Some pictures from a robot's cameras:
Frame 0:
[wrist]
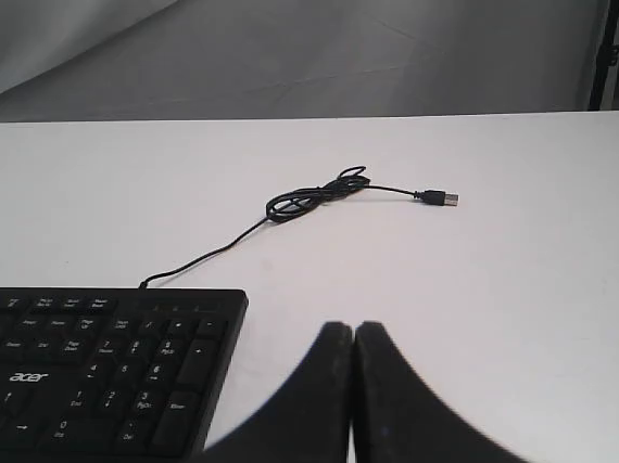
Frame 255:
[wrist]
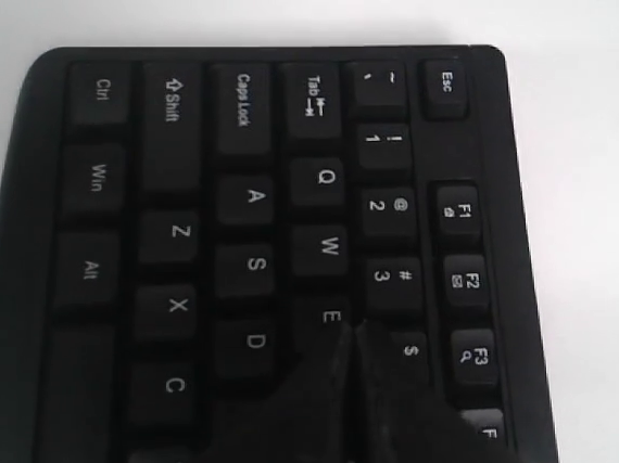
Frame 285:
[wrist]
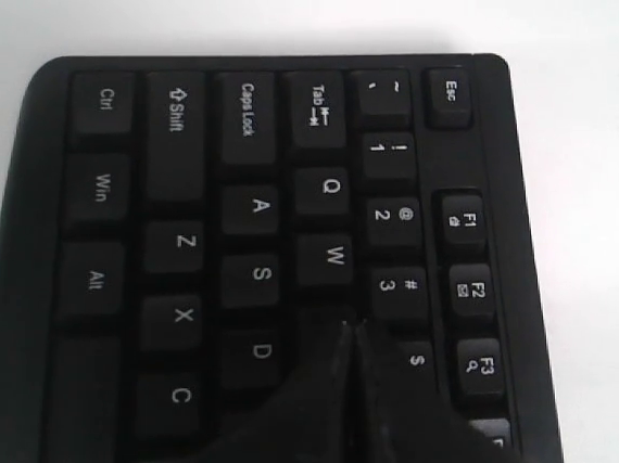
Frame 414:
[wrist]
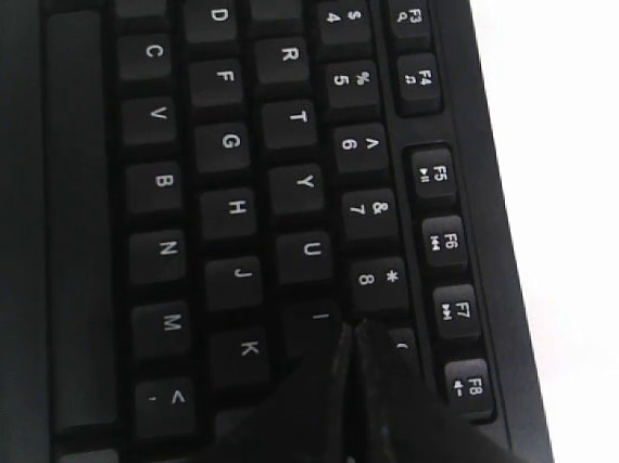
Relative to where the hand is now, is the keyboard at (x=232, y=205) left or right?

left

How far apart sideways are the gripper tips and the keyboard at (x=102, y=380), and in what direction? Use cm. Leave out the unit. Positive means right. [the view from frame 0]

-14.0

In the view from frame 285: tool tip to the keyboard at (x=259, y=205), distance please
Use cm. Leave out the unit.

5.3

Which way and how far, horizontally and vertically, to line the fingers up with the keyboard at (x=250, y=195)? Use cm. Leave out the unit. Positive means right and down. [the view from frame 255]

[-2.6, -3.5]

